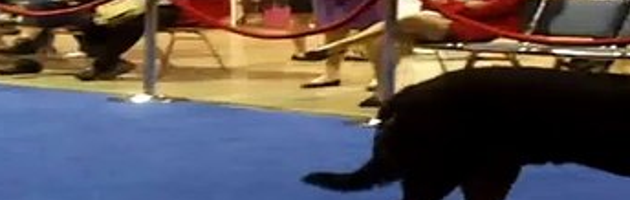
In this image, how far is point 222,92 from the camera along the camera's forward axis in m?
9.86

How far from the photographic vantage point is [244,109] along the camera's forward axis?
8.82 meters

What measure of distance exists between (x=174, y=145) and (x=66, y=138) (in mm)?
579

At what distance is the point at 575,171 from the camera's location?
6.45 metres

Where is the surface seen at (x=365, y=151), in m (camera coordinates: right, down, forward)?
(0.22, 0.22, 7.16)

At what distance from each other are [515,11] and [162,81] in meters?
2.82

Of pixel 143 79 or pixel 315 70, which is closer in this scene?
pixel 143 79

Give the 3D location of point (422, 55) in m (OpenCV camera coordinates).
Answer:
(0.58, -0.24, 8.94)

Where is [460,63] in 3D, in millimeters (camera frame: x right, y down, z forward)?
(816, -205, 9262)

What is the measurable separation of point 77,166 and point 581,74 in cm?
286

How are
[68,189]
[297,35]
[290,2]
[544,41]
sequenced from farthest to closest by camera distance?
[290,2]
[297,35]
[544,41]
[68,189]

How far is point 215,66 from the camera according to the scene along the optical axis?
11.9 meters

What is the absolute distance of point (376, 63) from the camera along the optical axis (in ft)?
30.3

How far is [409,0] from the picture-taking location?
9.11m

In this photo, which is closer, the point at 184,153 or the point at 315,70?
the point at 184,153

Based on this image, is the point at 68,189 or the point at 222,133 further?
the point at 222,133

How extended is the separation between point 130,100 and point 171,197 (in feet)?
11.2

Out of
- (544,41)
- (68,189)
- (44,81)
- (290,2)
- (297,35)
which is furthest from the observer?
(290,2)

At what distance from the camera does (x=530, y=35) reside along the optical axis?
26.4 ft

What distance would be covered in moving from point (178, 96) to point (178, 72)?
1845 mm

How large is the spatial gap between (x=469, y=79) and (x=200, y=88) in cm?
586

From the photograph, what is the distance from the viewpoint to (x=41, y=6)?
11172 millimetres

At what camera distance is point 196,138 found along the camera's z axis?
753 centimetres
